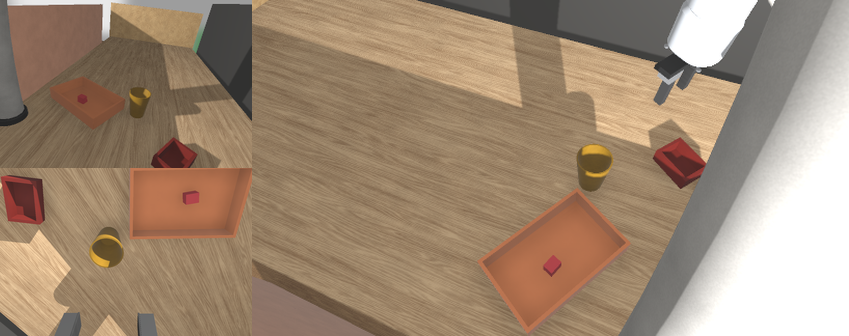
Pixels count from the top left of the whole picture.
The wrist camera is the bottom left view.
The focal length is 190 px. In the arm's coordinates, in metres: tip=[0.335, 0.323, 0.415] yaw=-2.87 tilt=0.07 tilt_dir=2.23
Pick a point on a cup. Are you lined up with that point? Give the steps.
Cup: at (107, 248)
Spot straight below the gripper: (118, 193)
Error right in the picture ≈ -0.031 m
Error up in the picture ≈ -0.129 m
Picture right, in the arm's axes = (cos(yaw), sin(yaw)) = (cos(-2.87), sin(-2.87)) = (-0.963, -0.268)
Picture up, in the arm's axes = (-sin(yaw), cos(yaw)) = (0.268, -0.963)
Move = error right * picture right + error up * picture up = -0.031 * (-0.963, -0.268) + (-0.129) * (0.268, -0.963) = (-0.005, 0.133) m
Goal = tip + move = (0.335, 0.323) + (-0.005, 0.133) = (0.330, 0.456) m
Length of the move = sqrt((-0.005)^2 + 0.133^2) = 0.133 m
Lined up (within 0.02 m)? 0.133 >= 0.02, so no
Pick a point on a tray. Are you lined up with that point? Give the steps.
Tray: at (180, 218)
Spot straight below the gripper: (118, 193)
Error right in the picture ≈ 0.149 m
Error up in the picture ≈ -0.062 m
Picture right, in the arm's axes = (cos(yaw), sin(yaw)) = (cos(-2.87), sin(-2.87)) = (-0.963, -0.268)
Picture up, in the arm's axes = (-sin(yaw), cos(yaw)) = (0.268, -0.963)
Move = error right * picture right + error up * picture up = 0.149 * (-0.963, -0.268) + (-0.062) * (0.268, -0.963) = (-0.160, 0.020) m
Goal = tip + move = (0.335, 0.323) + (-0.160, 0.020) = (0.175, 0.343) m
Length of the move = sqrt((-0.160)^2 + 0.020^2) = 0.161 m
Lined up (within 0.02 m)? 0.161 >= 0.02, so no
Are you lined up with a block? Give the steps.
Block: at (190, 197)
Spot straight below the gripper: (118, 193)
Error right in the picture ≈ 0.157 m
Error up in the picture ≈ -0.007 m
Picture right, in the arm's axes = (cos(yaw), sin(yaw)) = (cos(-2.87), sin(-2.87)) = (-0.963, -0.268)
Picture up, in the arm's axes = (-sin(yaw), cos(yaw)) = (0.268, -0.963)
Move = error right * picture right + error up * picture up = 0.157 * (-0.963, -0.268) + (-0.007) * (0.268, -0.963) = (-0.153, -0.035) m
Goal = tip + move = (0.335, 0.323) + (-0.153, -0.035) = (0.182, 0.288) m
Length of the move = sqrt((-0.153)^2 + (-0.035)^2) = 0.157 m
Lined up (within 0.02 m)? 0.157 >= 0.02, so no
